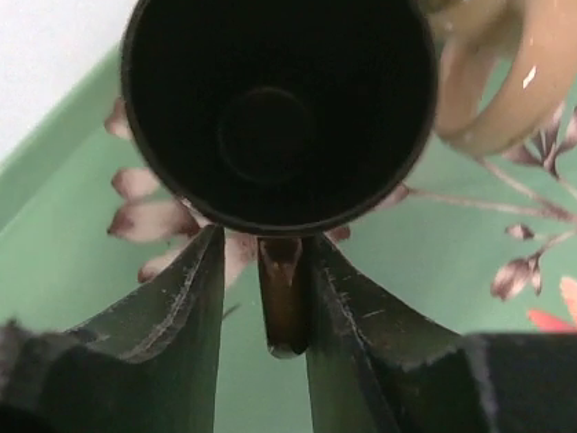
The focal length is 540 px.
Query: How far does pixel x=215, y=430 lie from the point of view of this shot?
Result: about 7.5 inches
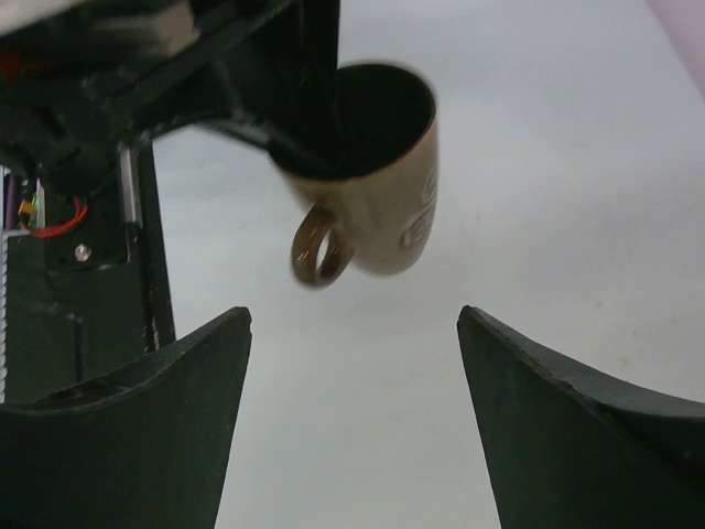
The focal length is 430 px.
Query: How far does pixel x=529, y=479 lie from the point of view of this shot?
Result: about 3.6 inches
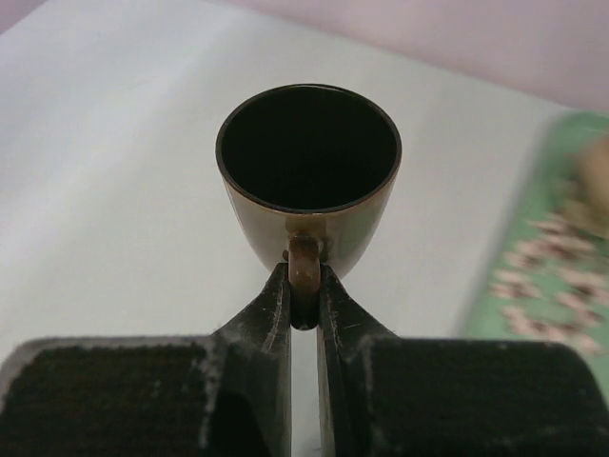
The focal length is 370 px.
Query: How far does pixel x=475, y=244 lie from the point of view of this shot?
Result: about 15.1 inches
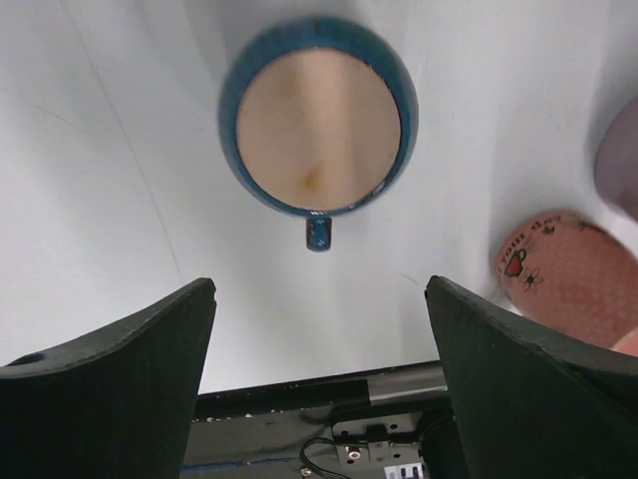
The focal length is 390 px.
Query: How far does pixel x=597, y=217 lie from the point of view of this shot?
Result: about 9.4 inches
